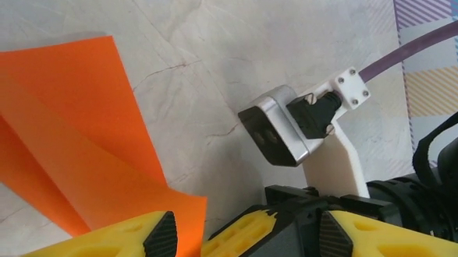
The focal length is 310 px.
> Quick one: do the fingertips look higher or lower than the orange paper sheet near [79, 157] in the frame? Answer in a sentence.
In the frame, the fingertips appear lower than the orange paper sheet near [79, 157].
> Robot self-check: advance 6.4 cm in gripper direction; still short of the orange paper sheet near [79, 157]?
no
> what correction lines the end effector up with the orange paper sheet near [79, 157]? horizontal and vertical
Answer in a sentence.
Go 6.9 cm to the left and 0.1 cm up.
